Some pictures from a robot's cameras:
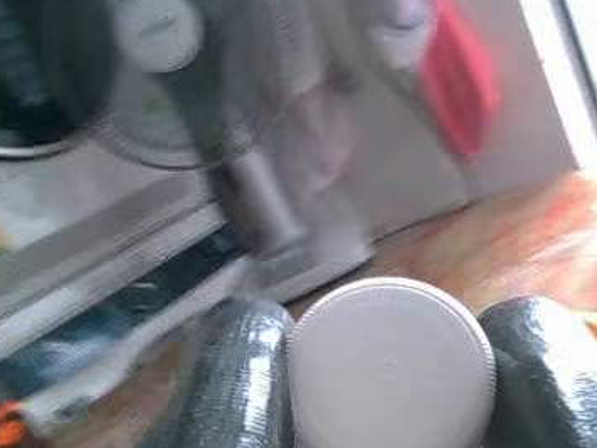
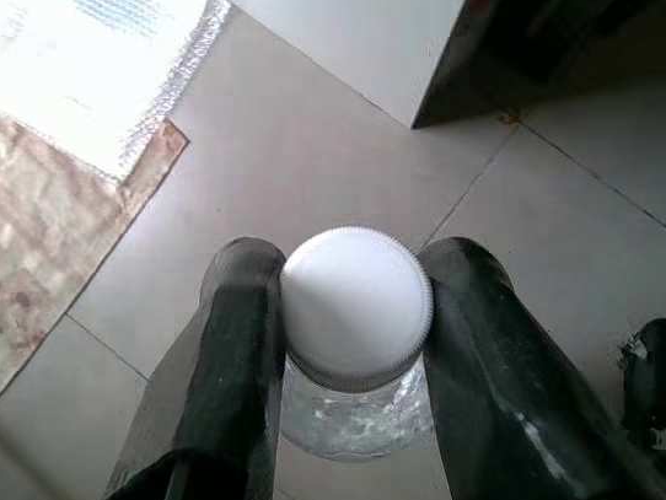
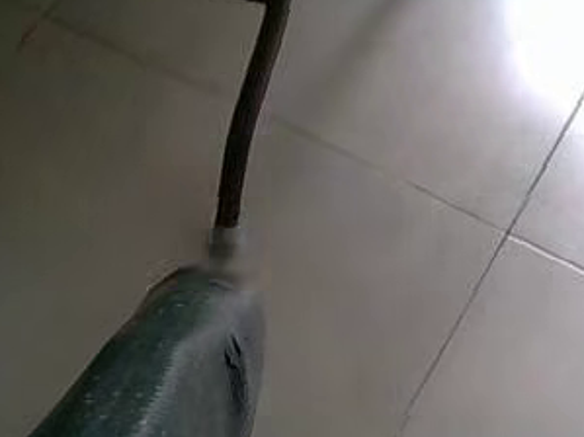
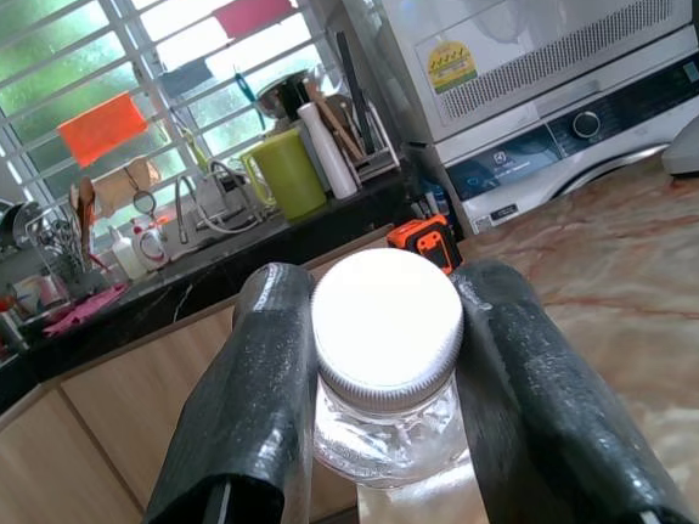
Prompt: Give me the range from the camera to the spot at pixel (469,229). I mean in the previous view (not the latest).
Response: About 738 millimetres.

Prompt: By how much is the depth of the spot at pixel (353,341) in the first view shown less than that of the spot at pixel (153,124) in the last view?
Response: 1404 millimetres.

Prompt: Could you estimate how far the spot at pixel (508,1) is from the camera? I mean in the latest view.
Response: About 893 millimetres.

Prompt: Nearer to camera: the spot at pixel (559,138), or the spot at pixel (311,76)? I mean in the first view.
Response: The spot at pixel (559,138).

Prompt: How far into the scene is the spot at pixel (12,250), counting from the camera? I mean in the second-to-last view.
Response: About 861 millimetres.

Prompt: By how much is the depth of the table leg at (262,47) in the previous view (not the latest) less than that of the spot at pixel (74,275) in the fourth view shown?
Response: 741 millimetres.

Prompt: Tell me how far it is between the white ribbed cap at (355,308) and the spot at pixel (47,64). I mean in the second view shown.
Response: About 764 millimetres.

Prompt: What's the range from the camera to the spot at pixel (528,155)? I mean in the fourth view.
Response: About 963 millimetres.

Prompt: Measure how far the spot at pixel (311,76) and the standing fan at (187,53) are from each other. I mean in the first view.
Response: About 363 millimetres.

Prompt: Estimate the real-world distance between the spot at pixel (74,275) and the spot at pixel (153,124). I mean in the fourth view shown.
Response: About 514 millimetres.

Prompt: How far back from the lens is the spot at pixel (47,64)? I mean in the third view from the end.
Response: About 669 millimetres.

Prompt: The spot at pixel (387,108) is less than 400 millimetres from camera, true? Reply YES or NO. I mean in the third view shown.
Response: NO.

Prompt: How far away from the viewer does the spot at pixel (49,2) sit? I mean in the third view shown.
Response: About 938 millimetres.

